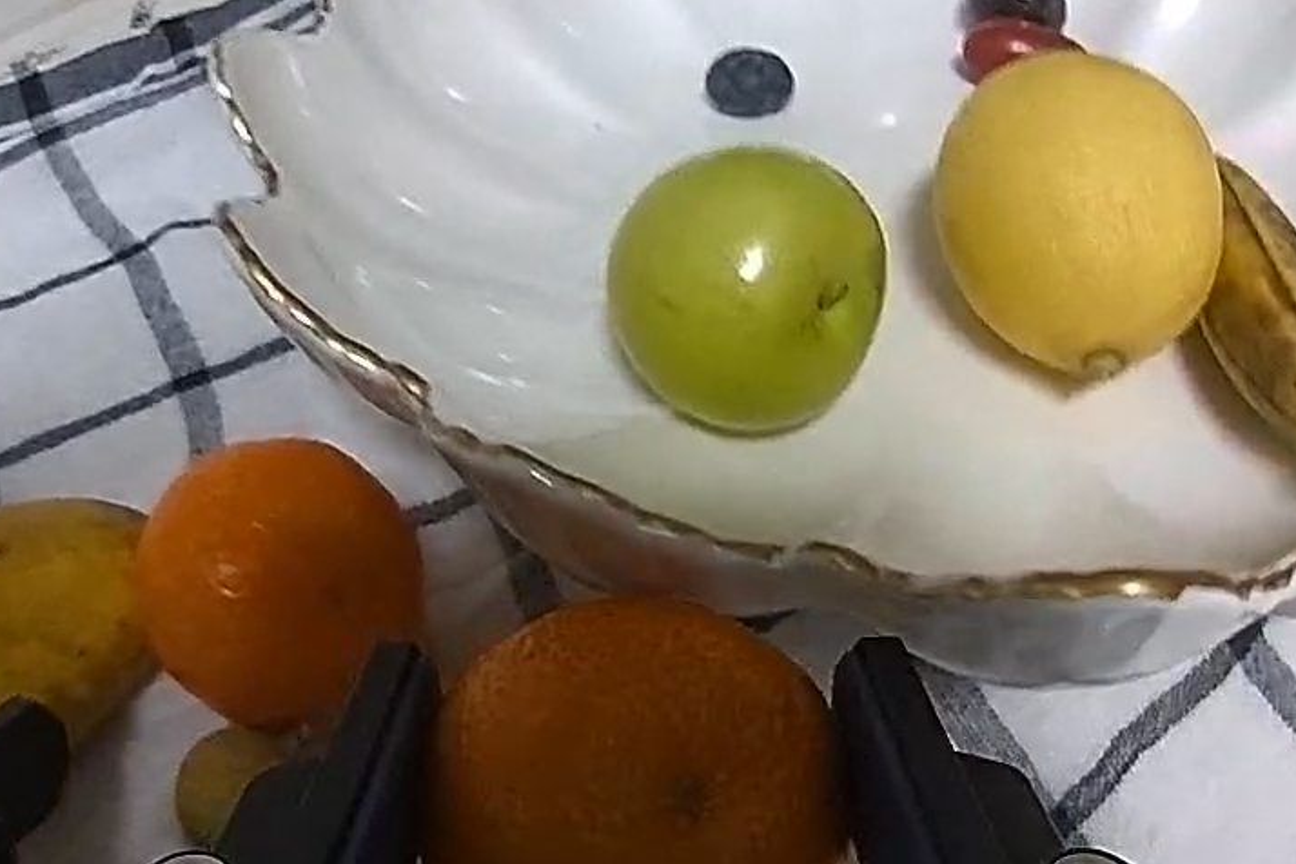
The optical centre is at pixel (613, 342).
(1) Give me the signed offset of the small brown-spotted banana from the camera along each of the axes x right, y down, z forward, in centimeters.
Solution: (11.0, -0.7, 17.0)
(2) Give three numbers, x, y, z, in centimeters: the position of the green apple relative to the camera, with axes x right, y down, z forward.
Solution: (1.9, -1.8, 17.5)
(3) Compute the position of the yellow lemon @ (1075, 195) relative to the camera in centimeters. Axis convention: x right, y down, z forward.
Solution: (7.4, -3.0, 17.6)
